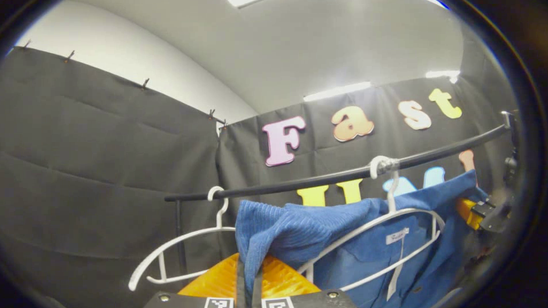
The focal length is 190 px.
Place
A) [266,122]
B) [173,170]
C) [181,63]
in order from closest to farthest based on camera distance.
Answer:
[173,170], [266,122], [181,63]

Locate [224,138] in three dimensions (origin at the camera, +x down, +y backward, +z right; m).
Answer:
(-0.132, -1.296, -0.357)

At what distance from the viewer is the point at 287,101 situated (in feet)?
9.521

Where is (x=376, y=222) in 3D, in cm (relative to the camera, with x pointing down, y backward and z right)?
(9.0, -18.2, 12.8)

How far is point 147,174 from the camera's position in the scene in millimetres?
755

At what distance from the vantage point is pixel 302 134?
1.079 meters

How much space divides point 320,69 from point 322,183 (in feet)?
7.960

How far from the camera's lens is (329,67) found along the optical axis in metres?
2.154

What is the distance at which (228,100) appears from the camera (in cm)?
219.8

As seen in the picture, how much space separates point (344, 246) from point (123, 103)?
3.862ft

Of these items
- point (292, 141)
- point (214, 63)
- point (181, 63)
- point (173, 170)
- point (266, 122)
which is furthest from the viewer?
point (214, 63)

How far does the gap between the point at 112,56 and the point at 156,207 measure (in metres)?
1.428

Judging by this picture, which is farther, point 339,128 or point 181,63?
point 181,63

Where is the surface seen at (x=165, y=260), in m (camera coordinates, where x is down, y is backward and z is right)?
(0.590, -0.625, -0.495)

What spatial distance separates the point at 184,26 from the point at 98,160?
1.818 m

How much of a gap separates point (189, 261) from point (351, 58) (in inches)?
109.72

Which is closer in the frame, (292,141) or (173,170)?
(173,170)

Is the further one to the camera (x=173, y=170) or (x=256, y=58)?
(x=256, y=58)

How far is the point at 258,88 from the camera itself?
8.416 feet

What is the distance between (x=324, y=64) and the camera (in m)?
2.113

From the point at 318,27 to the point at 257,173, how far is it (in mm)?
1878

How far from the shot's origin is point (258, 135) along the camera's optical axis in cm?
119.6

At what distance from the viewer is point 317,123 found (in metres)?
1.070
